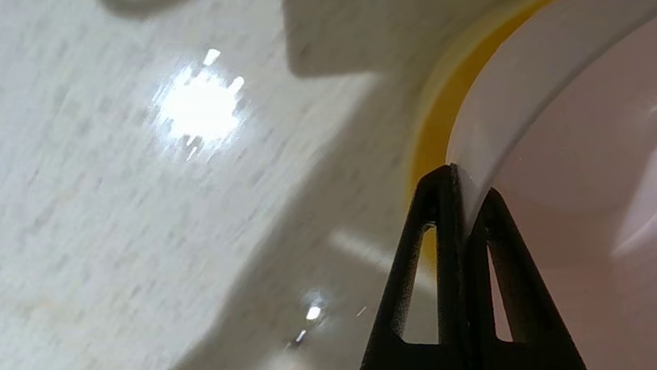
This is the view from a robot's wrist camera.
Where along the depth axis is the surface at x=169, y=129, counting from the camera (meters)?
0.191 meters
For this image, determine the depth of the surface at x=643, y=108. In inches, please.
6.0 inches
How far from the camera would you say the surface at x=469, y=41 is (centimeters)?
18.1 centimeters
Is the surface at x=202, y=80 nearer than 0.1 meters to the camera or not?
No
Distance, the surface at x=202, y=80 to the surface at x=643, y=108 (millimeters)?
143 millimeters
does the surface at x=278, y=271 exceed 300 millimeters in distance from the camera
No
